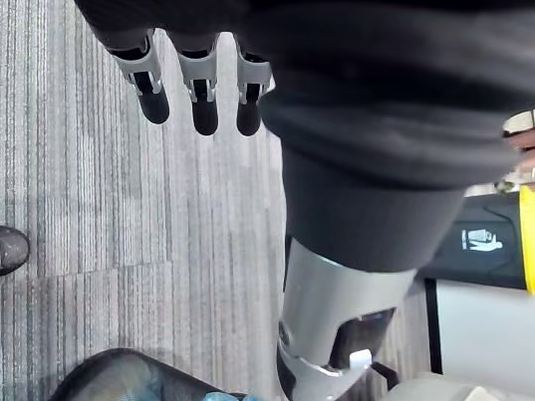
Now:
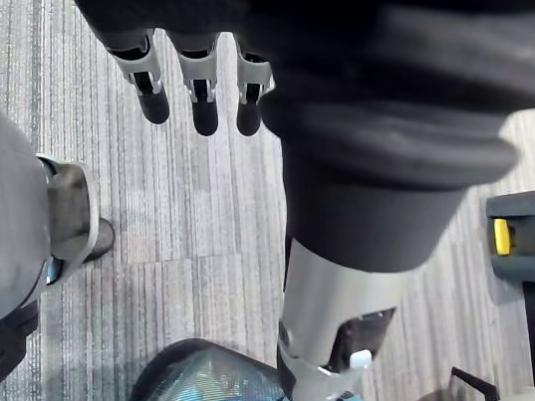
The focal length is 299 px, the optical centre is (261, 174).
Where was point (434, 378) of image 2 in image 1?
hidden
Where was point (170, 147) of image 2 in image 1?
[98, 154]
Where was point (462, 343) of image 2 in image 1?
hidden
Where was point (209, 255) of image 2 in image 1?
[137, 263]
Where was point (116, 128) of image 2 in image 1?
[35, 132]
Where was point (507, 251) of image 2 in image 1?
hidden
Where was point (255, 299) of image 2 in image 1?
[184, 305]
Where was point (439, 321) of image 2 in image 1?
hidden
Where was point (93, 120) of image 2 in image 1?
[8, 123]
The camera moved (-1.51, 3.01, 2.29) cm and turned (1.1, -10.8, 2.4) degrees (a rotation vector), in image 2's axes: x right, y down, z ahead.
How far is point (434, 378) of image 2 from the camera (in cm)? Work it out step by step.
Same point in image 1: hidden, so can't triangulate
Depth by eye ≈ 77.9 cm
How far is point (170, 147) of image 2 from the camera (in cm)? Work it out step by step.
Same point in image 1: (98, 154)
Lens distortion: small
Corrected for the turn = (98, 154) rotated by (-1.1, 10.8, -2.4) degrees = (165, 166)
Disparity in y = 166 − 147 = 19 px
Pixels from centre = 166 − 174 = -8 px
Depth = (focal length × move down − pixels from centre × move ahead) ÷ disparity = (299 × 3.01 − (-8) × 2.29) ÷ 19 = (899.99 − (-18.32)) ÷ 19 = 918.31 ÷ 19 = 48.3 cm
